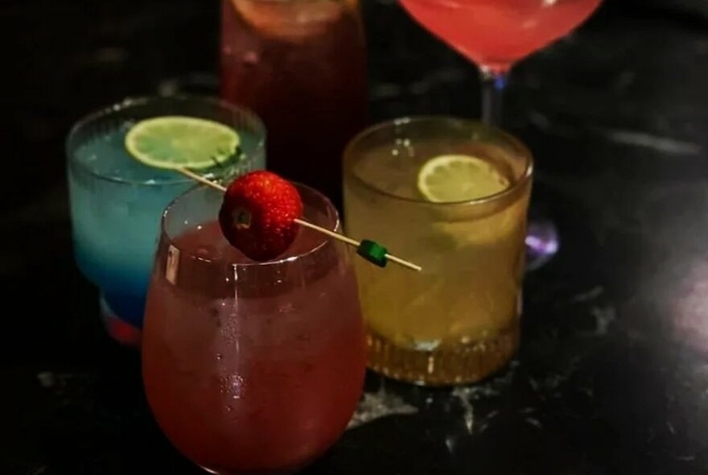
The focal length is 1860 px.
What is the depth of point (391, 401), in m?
0.812
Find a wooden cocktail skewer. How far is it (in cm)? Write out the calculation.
Pixel: (302, 221)
Edges: (176, 168), (420, 270)
Apparent span = sqrt((420 - 176)^2 + (270 - 168)^2) = 264 px
True span: about 10.6 cm
Depth = focal length * true span / apparent span = 1860 * 10.6 / 264 = 74.7 cm
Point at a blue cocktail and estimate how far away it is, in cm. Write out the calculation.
Pixel: (137, 196)
Edges: (103, 316), (187, 99)
Apparent span = sqrt((187 - 103)^2 + (316 - 99)^2) = 233 px
True span: about 10.3 cm
Depth = focal length * true span / apparent span = 1860 * 10.3 / 233 = 82.2 cm
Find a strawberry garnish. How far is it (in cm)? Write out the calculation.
Pixel: (261, 214)
Edges: (257, 260), (264, 170)
Apparent span = sqrt((264 - 257)^2 + (260 - 170)^2) = 90 px
True span: about 3.5 cm
Depth = focal length * true span / apparent span = 1860 * 3.5 / 90 = 72.3 cm
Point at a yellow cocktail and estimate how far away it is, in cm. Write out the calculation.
Pixel: (446, 236)
Edges: (434, 117), (448, 383)
Apparent span = sqrt((448 - 434)^2 + (383 - 117)^2) = 266 px
True span: about 11.6 cm
Depth = focal length * true span / apparent span = 1860 * 11.6 / 266 = 81.1 cm
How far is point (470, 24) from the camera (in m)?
0.894
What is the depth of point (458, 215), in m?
0.785
